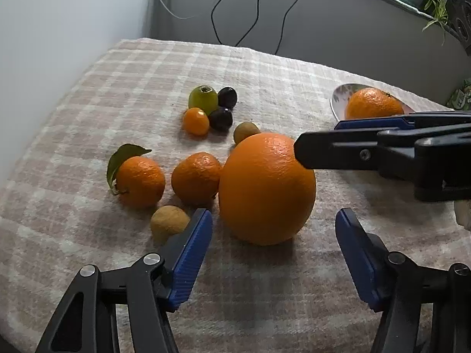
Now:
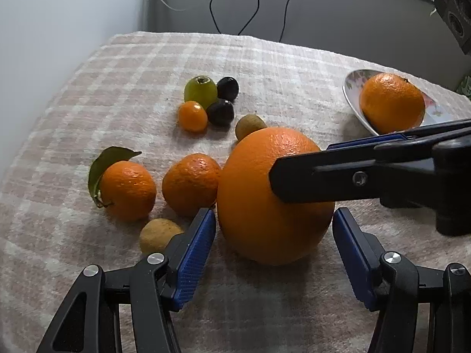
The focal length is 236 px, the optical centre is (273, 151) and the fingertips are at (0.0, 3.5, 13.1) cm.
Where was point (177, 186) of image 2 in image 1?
[185, 177]
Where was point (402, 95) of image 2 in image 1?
[382, 108]
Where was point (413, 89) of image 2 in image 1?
[394, 103]
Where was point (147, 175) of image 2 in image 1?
[158, 169]
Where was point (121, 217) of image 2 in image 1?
[133, 205]
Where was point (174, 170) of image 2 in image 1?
[183, 164]
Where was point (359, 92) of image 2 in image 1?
[345, 105]
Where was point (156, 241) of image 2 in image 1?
[166, 223]
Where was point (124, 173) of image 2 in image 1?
[140, 166]
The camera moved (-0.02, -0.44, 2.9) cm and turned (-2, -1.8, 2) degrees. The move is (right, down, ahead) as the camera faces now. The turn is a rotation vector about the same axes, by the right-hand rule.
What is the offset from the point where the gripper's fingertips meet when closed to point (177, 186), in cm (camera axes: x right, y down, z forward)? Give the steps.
Match in image 1: (185, 177)
Lens distortion: small
Corrected for the turn = (185, 177) rotated by (2, 1.8, -2) degrees = (194, 171)
Parallax in x = 194 − 177 = 17 px
Pixels from centre = 194 − 273 = -79 px
Depth = (focal length × move right − pixels from centre × move ahead) / parallax = (236 × (-0.02) − (-79) × 2.9) / 17 = (-4.72 − (-229.1)) / 17 = 224.38 / 17 = 13.2 cm
Right of the camera ≈ -5.8 cm
Down from the camera ≈ 2.1 cm
From the fingertips = (right, down, depth) − fingertips = (-5.8, 2.1, 13.2) − (0.0, 3.5, 13.1) = (-5.8, -1.4, 0.1) cm
Is that point where the fingertips would close? no
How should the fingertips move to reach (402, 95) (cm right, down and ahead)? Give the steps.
Match in image 1: (382, 108)
Lens distortion: too large to triangulate
Depth ≈ 19.5 cm
Right of the camera ≈ 12.2 cm
Down from the camera ≈ -5.3 cm
From the fingertips = (right, down, depth) − fingertips = (12.2, -5.3, 19.5) − (0.0, 3.5, 13.1) = (12.2, -8.8, 6.4) cm
Is that point where the fingertips would close? no
